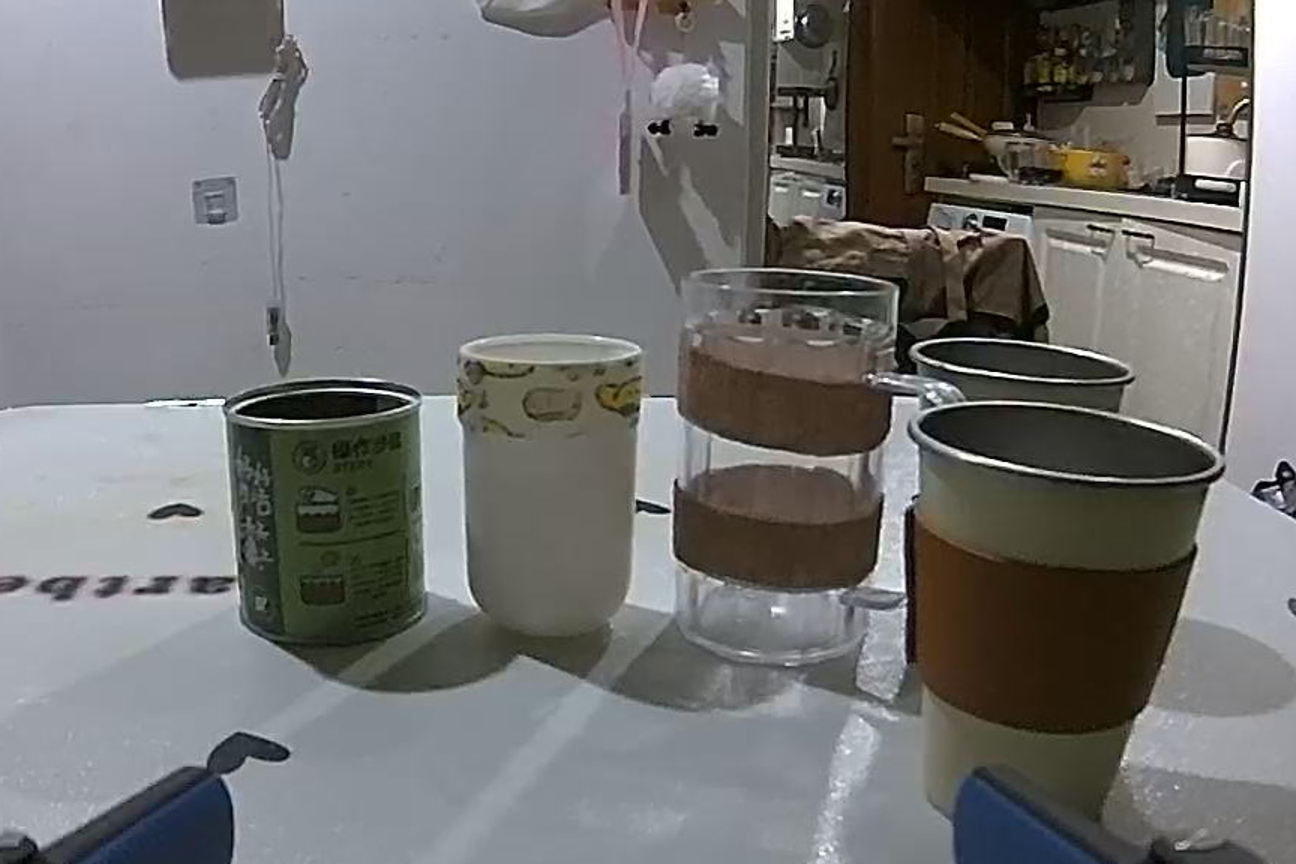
Q1. Judging by the image, how wide do you think the green tin seen at column 324, row 456 is? Answer in centimeters.
A1. Approximately 6.7 centimeters.

Q2. What distance separates the cup seen at column 549, row 402 from the camera? Answer in centimeters.
A2. Approximately 36.0 centimeters.

Q3. Checking: how far is the green tin seen at column 324, row 456 from my camera right now? Answer in centimeters.
A3. Approximately 36.7 centimeters.

